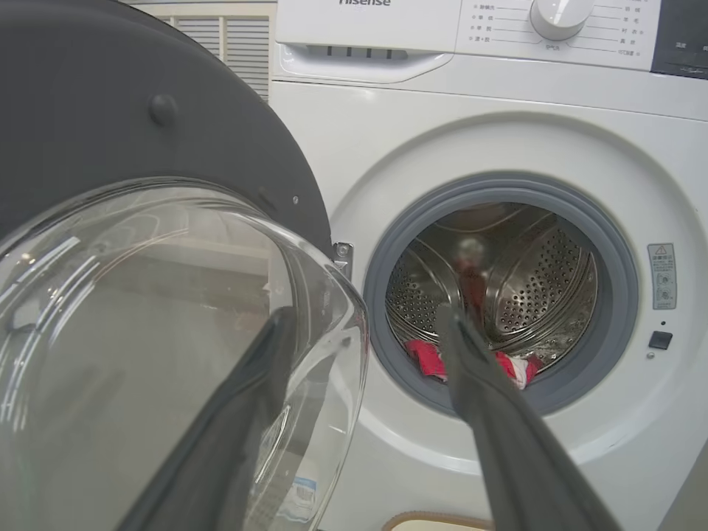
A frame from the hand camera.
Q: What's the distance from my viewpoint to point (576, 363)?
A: approx. 46.4 cm
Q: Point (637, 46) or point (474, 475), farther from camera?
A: point (474, 475)
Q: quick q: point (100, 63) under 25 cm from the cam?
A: yes
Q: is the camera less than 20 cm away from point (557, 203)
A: no
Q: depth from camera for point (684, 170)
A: approx. 35.6 cm
